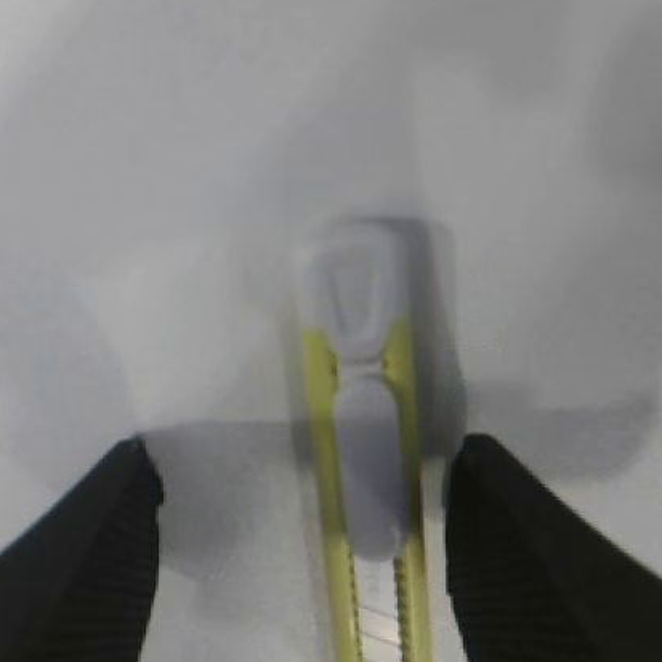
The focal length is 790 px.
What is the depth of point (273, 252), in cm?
11.0
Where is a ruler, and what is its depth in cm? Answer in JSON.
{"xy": [351, 270], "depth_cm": 10.2}
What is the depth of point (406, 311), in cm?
10.9
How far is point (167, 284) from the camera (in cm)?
11.1
